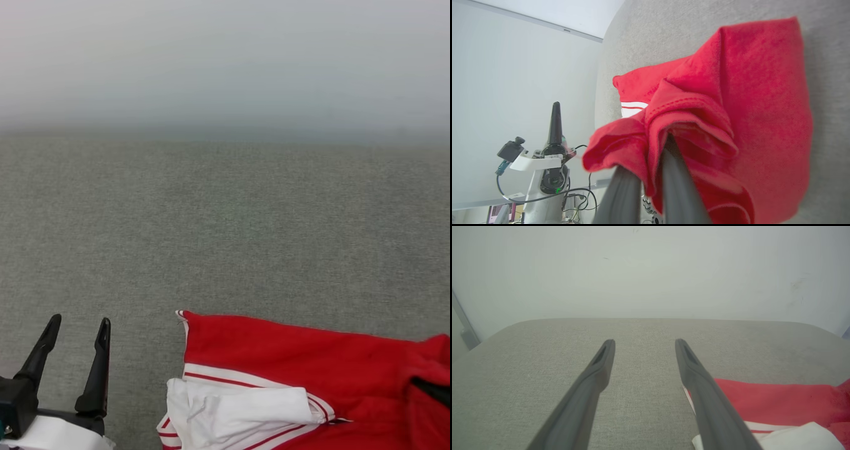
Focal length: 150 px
Distance of the spot at pixel (503, 71) from the lens? Report lengths in millimeters. 691 millimeters.
Tell me how far into the scene the spot at pixel (560, 76) sits, measured from the camera. Report lengths in millimeters. 823 millimeters.
depth from camera for the spot at pixel (719, 9)
Report lengths in millimeters. 170 millimeters.
Quick one: depth of the spot at pixel (760, 17)? Report lengths in millimeters. 133 millimeters.
What's the distance to the spot at pixel (572, 127) from the camera position? Report lengths in millimeters. 827 millimeters.
